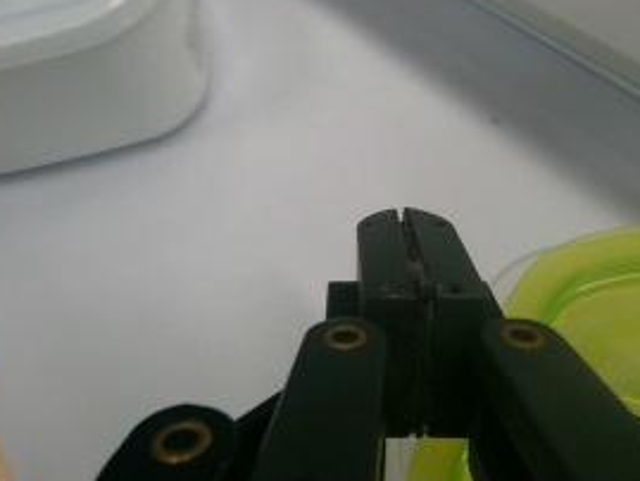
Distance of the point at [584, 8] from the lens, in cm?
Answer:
The point at [584, 8] sits about 18.7 cm away.
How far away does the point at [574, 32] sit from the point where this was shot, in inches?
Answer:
That's 7.3 in.
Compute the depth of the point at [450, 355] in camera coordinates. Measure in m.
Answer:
0.079 m from the camera.
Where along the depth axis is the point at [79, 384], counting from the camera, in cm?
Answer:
About 17.4 cm from the camera.
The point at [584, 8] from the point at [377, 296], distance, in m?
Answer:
Looks like 0.171 m.
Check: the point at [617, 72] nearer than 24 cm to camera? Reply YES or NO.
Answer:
YES
